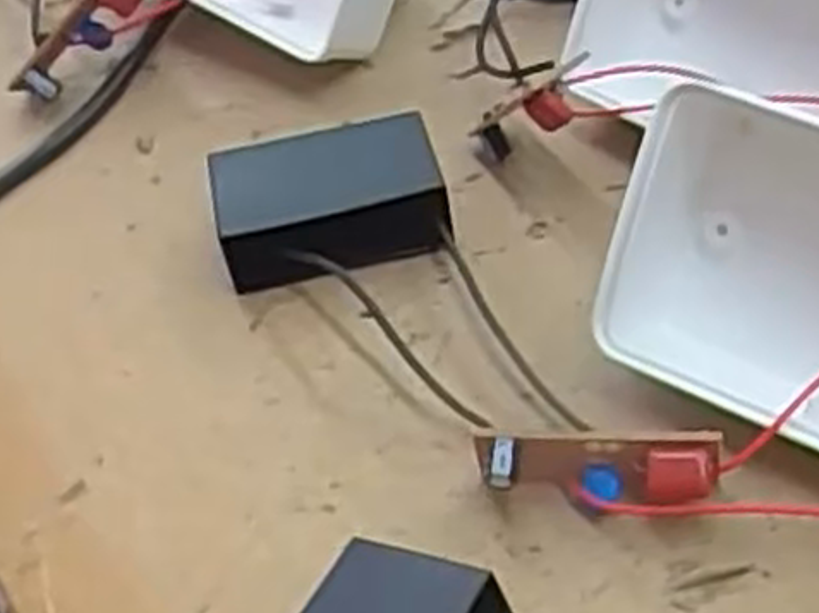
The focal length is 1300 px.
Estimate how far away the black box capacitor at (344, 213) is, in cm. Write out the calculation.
Endpoints: (215, 228), (443, 177)
Real size ≈ 5.2 cm
Apparent size = √((443 − 215)² + (228 − 177)²) = 234 px
Distance from the camera = focal length × real size ÷ apparent size = 1300 × 5.2 ÷ 234 = 28.9 cm
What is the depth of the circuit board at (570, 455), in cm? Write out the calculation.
Endpoints: (478, 466), (720, 466)
Real size ≈ 4.4 cm
Apparent size = 720 − 478 = 242 px
Distance from the camera = focal length × real size ÷ apparent size = 1300 × 4.4 ÷ 242 = 23.6 cm
